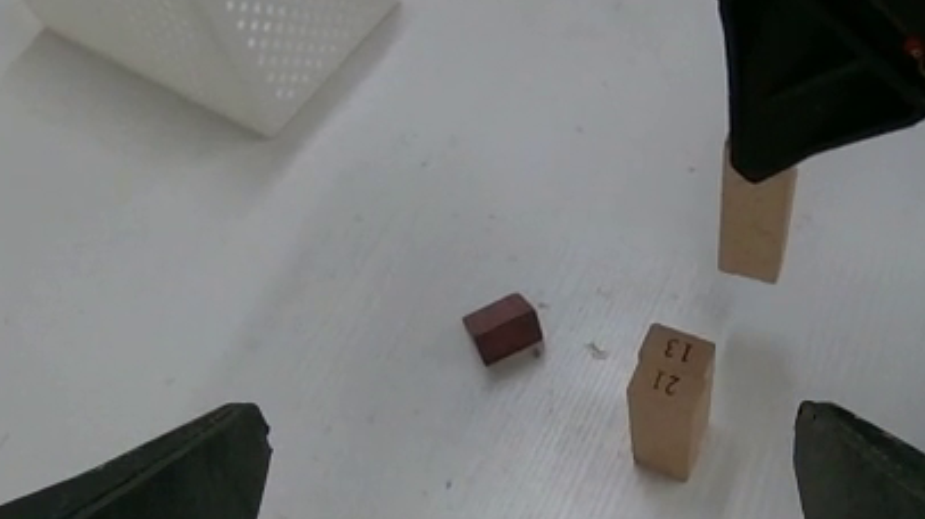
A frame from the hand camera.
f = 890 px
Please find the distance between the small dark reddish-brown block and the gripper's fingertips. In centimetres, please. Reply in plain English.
Close to 24.2 centimeters.
